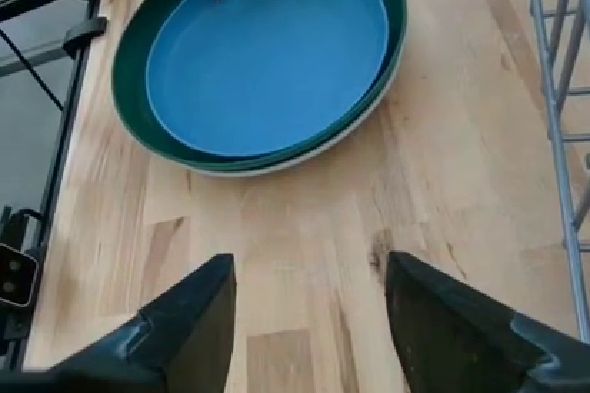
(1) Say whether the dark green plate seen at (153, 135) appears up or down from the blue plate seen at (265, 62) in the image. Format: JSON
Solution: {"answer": "down"}
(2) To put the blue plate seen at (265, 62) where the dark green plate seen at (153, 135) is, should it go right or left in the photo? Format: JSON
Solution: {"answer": "left"}
